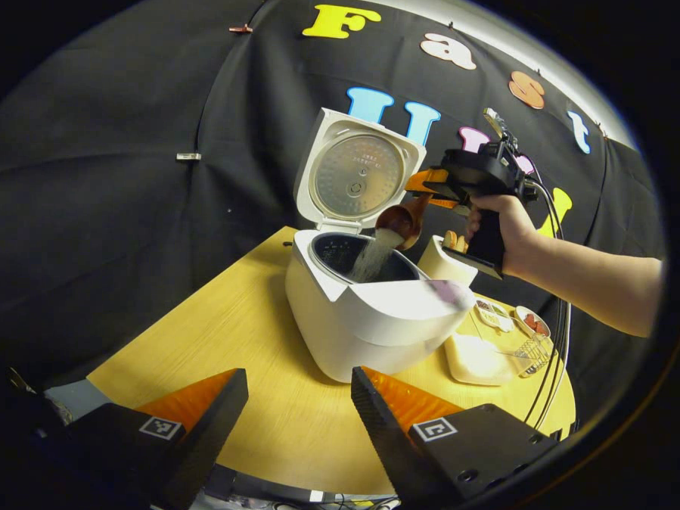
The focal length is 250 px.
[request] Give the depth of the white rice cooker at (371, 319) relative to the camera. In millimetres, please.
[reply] 246 millimetres.
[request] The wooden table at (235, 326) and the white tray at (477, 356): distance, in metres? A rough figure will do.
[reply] Straight line: 0.50 metres.
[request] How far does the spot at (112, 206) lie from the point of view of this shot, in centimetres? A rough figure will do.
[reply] 44 centimetres.
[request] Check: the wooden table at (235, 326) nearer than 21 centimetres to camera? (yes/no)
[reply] No.
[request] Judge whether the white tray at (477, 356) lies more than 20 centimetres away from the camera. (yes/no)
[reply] Yes.
